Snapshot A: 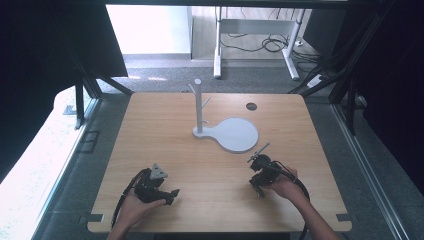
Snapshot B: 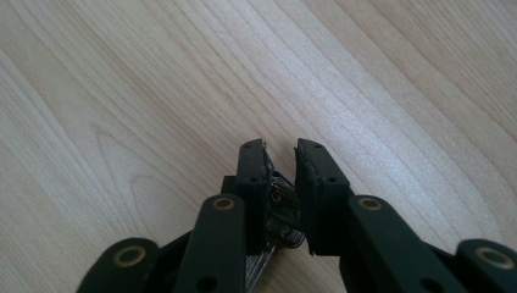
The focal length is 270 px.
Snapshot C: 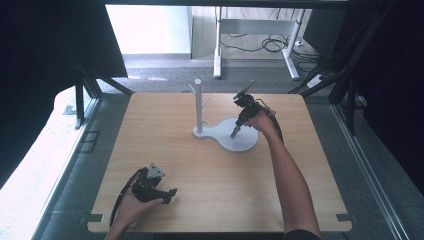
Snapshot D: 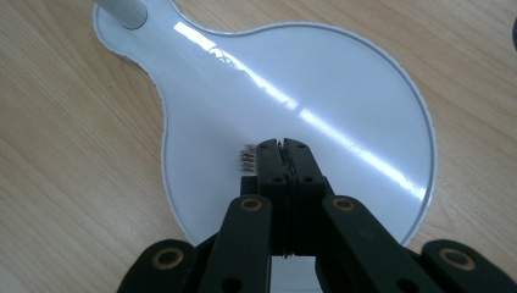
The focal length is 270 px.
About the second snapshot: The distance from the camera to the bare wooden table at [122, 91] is 12.5 cm.
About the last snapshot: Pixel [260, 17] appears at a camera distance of 18.1 cm.
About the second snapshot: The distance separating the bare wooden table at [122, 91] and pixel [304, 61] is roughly 8.6 cm.
